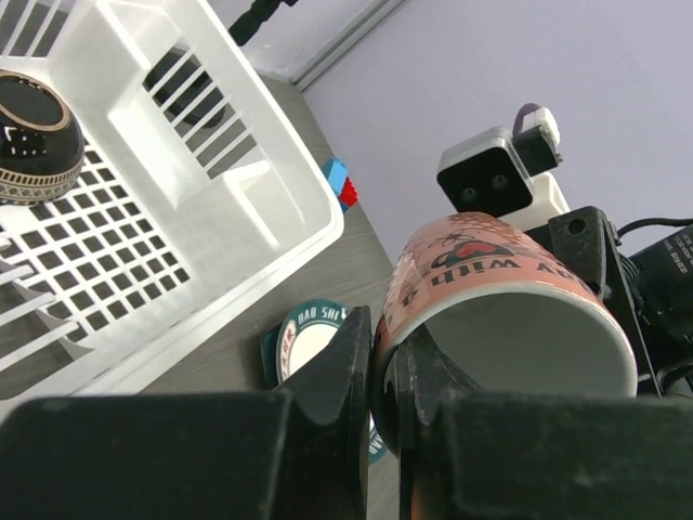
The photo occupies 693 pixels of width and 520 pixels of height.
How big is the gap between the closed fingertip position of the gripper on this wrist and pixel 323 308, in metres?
0.442

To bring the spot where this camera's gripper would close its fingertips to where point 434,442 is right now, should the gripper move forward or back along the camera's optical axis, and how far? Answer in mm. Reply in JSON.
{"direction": "back", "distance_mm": 108}

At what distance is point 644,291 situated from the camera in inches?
10.05

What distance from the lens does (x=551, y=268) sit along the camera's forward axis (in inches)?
4.52

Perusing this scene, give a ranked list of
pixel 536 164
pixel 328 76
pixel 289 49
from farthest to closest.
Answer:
pixel 328 76, pixel 289 49, pixel 536 164

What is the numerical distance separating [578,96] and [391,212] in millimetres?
370

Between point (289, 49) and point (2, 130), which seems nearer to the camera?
point (2, 130)

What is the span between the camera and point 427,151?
2.718 ft

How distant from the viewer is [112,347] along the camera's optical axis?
0.392m

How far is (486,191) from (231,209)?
0.923 ft

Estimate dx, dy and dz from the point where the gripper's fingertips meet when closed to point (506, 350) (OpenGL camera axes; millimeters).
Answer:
(42, -11, 0)

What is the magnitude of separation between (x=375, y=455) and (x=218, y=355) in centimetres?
21.3

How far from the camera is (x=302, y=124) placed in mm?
864

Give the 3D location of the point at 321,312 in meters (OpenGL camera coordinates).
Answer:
(-0.030, -0.065, -0.585)

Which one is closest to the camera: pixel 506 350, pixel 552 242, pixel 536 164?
pixel 506 350

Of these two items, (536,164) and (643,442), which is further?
(536,164)

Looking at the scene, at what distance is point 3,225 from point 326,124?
640 millimetres

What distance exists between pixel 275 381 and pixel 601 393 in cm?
40.6

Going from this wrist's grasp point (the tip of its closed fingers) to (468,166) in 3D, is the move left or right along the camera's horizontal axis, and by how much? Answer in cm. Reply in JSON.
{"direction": "right", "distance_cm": 5.4}

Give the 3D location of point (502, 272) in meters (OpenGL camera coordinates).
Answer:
(0.038, -0.003, -0.110)

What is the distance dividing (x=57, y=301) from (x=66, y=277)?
24 mm

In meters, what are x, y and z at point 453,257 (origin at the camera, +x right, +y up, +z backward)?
(0.029, 0.001, -0.126)

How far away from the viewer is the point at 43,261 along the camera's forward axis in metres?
0.389

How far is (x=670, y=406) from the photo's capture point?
0.031 meters

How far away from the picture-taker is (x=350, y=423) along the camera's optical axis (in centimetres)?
7.8

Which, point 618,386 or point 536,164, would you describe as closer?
point 618,386

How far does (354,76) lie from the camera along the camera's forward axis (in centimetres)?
88.6
